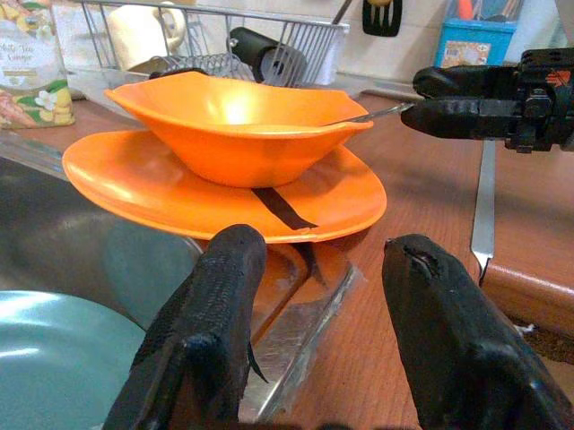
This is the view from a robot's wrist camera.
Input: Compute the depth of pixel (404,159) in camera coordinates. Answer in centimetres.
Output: Roughly 38.2 centimetres.
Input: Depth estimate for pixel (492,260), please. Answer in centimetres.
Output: 24.0 centimetres.
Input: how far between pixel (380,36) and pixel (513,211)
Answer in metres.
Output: Approximately 0.553 metres.
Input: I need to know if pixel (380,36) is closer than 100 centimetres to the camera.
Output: yes
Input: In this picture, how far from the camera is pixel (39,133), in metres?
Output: 0.362 metres or so.
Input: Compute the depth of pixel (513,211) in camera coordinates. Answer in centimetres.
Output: About 30.0 centimetres.
